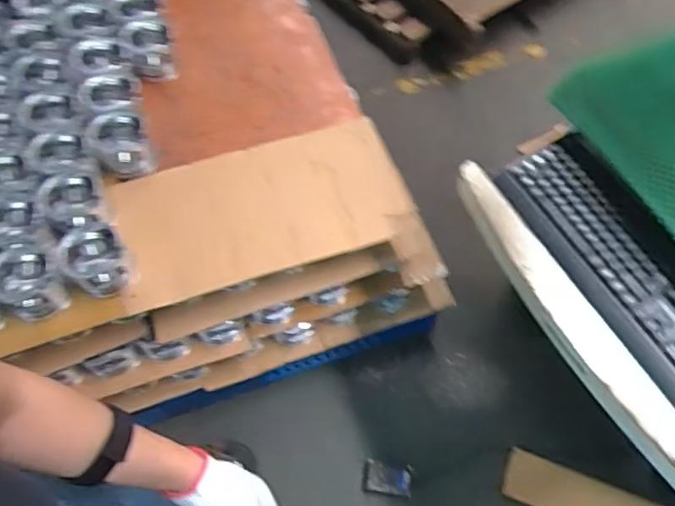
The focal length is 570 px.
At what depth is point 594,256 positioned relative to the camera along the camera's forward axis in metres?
0.846

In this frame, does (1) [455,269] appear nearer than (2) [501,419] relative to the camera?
No

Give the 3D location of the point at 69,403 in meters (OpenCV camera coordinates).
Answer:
(-0.213, 0.120, 0.455)

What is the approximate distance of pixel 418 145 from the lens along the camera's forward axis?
1788 mm

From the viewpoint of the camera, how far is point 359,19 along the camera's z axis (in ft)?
6.733

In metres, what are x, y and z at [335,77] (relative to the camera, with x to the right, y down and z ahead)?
(-0.005, -0.427, 1.402)

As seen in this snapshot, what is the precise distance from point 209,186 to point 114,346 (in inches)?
14.53

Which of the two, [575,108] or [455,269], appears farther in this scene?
[455,269]

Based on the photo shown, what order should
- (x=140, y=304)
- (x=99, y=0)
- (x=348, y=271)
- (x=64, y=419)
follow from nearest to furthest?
1. (x=64, y=419)
2. (x=140, y=304)
3. (x=348, y=271)
4. (x=99, y=0)

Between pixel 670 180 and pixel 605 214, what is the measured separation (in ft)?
0.324

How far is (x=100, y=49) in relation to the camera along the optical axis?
127.5 cm

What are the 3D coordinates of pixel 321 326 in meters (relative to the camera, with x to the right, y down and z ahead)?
(-0.037, 0.173, 1.338)

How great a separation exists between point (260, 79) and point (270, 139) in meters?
0.196

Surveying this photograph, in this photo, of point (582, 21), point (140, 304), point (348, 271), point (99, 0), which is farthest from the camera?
point (582, 21)

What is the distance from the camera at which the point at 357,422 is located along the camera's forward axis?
4.683 feet

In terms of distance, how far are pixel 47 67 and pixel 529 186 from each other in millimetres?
1036

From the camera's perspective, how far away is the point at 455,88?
191.1 cm

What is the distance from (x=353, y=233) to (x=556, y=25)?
4.417ft

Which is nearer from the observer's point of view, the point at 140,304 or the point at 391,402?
the point at 140,304

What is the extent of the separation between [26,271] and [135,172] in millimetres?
285

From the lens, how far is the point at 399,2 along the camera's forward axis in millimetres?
1965

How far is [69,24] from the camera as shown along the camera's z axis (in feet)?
4.350

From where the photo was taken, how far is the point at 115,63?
4.127ft
